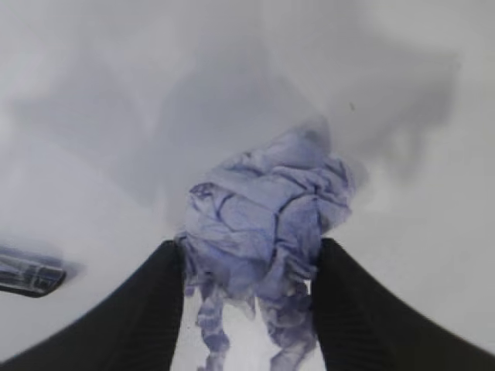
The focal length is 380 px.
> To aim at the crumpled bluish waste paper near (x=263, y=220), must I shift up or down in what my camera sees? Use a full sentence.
Going by the hand-eye camera, the hand must shift toward the crumpled bluish waste paper near (x=263, y=220) up.
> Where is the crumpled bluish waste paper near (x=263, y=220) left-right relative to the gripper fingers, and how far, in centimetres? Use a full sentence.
For the fingers to line up with the crumpled bluish waste paper near (x=263, y=220), the hand should shift 0.5 centimeters right.
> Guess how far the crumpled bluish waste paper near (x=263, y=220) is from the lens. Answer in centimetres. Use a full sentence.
From the viewpoint of this photo, the crumpled bluish waste paper near (x=263, y=220) is 10.7 centimeters away.
